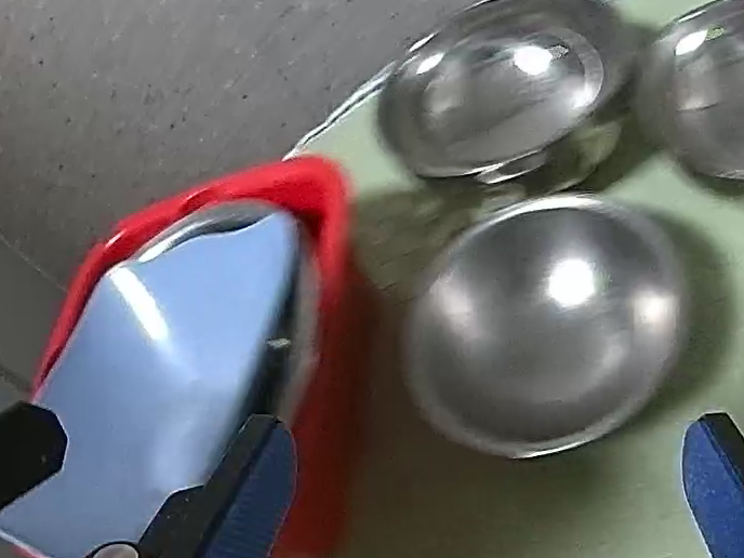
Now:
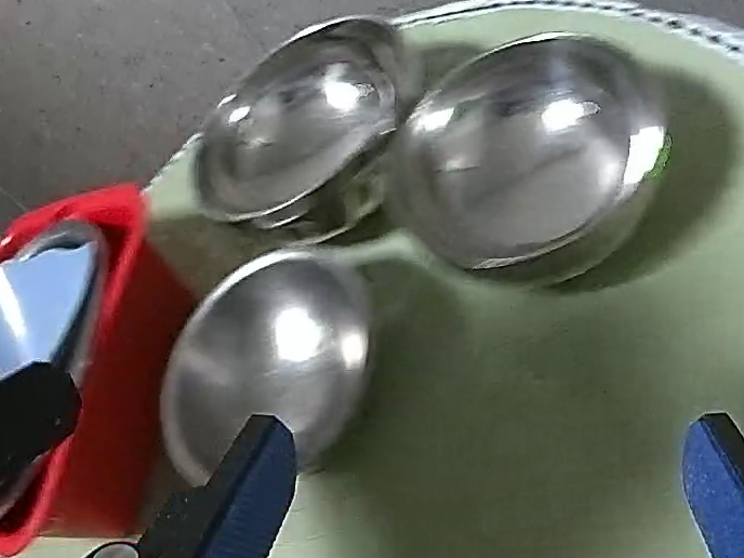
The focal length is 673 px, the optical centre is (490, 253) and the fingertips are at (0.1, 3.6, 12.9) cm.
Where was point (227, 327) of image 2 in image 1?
[485, 280]
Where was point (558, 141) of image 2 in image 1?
out of view
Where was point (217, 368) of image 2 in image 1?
[476, 324]
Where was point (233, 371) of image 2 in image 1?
[495, 326]
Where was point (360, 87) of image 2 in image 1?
[552, 49]
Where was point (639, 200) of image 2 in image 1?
out of view
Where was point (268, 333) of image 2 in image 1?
[537, 283]
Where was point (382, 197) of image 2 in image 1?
[612, 147]
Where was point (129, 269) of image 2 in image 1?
[340, 234]
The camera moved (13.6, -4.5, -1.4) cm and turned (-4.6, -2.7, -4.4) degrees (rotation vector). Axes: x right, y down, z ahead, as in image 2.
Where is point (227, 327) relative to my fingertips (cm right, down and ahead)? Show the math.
Match in image 1: (485, 280)
Lens distortion: large, but it mostly cancels out here
With the camera's turn undone = (485, 280) rotated by (4.6, 2.7, 4.4) degrees = (517, 227)
Parallax in x = 517 - 227 = 290 px
Pixels from centre = 517 - 490 = 27 px
Depth = (focal length · move right - pixels from centre · move ahead) / parallax = (673 · 13.6 - 27 · (-1.4)) / 290 = (9152.8 - (-37.8)) / 290 = 9190.6 / 290 = 31.7 cm
Right of the camera ≈ -13.2 cm
Down from the camera ≈ 3.7 cm
Offset = (right, down, depth) - fingertips = (-13.2, 3.7, 31.7) - (0.1, 3.6, 12.9) = (-13.3, 0.1, 18.8) cm
Is that point where the fingertips would close? no
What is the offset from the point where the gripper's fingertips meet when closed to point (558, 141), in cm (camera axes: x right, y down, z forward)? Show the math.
Match in image 1: out of view, so can't triangulate
Estimated depth ≈ 30.9 cm
Right of the camera = (x - centre x) · depth / focal length = (558 - 490) · 30.9 / 673 = 3.1 cm
Down from the camera = (y - centre y) · depth / focal length = (141 - 253) · 30.9 / 673 = -5.1 cm
Offset = (right, down, depth) - fingertips = (3.1, -5.1, 30.9) - (0.1, 3.6, 12.9) = (3.0, -8.7, 18.0) cm
Is that point where the fingertips would close? no
